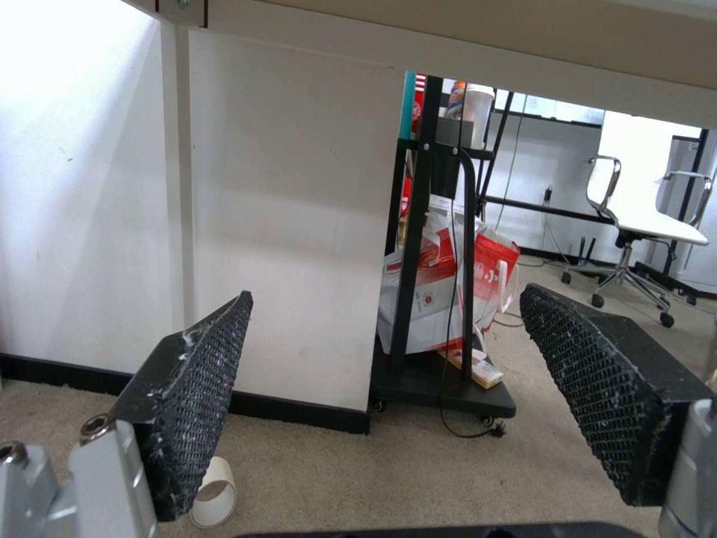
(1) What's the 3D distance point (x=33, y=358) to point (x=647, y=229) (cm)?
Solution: Around 272.4 cm.
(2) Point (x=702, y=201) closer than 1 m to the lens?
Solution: no
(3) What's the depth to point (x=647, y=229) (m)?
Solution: Looks like 2.043 m.
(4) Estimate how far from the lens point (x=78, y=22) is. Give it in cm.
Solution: Maybe 70.8 cm.
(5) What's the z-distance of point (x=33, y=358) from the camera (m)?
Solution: Approximately 0.880 m.
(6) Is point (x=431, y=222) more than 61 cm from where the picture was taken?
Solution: yes
